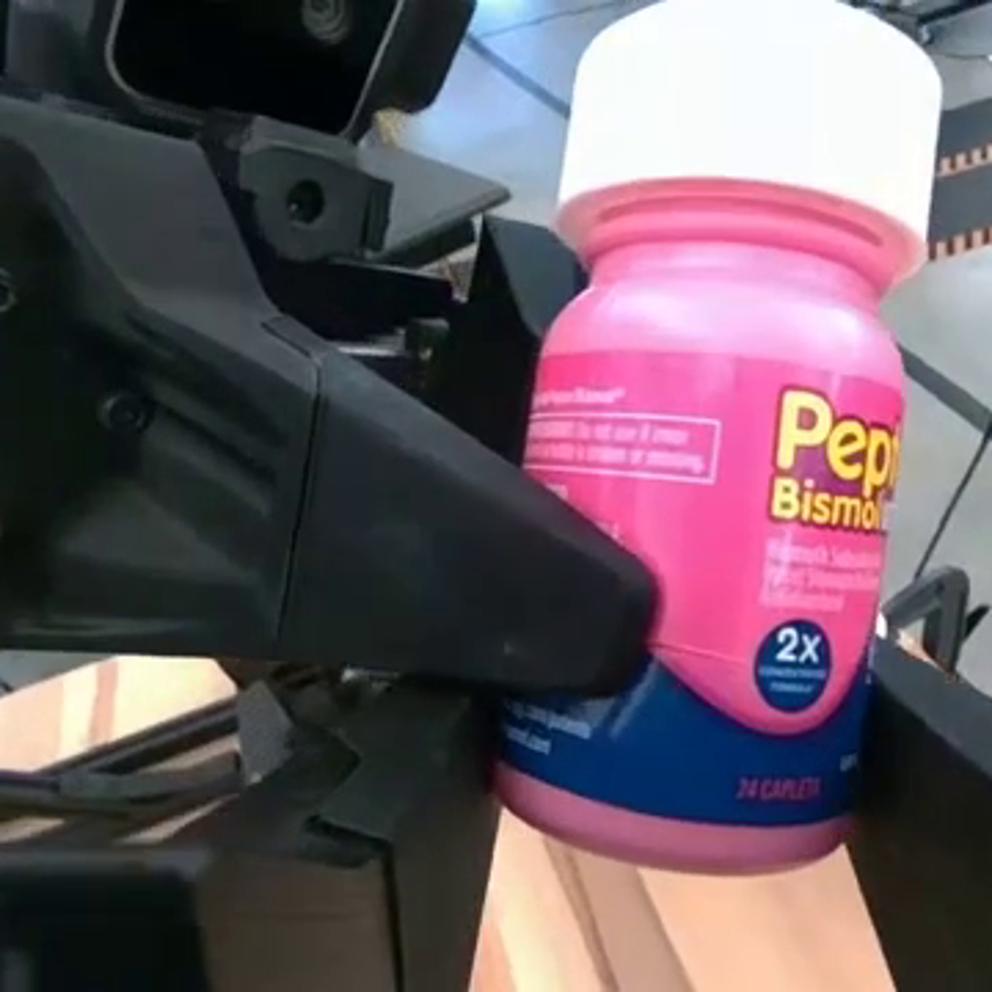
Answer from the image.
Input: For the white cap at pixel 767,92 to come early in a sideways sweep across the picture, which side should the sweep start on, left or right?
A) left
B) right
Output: B
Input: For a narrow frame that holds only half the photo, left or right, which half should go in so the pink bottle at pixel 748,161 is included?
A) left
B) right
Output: B
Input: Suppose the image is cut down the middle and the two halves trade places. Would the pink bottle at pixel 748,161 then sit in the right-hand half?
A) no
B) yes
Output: A
